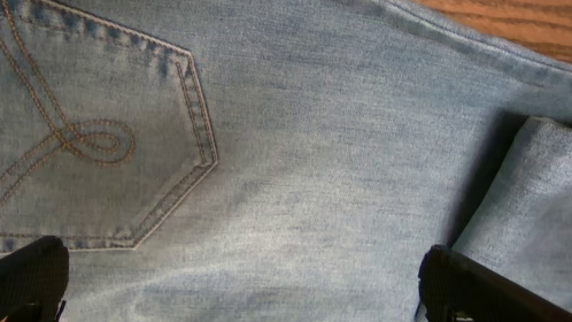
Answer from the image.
[request] Which way should the camera pan to bring the pocket to the middle of the frame: right or left?
a: left b: right
[reply] a
[request] Suppose a fan blew on the pocket from the side that faces away from the centre of the picture. Which way would it get pushed, left or right?
a: left b: right
[reply] b
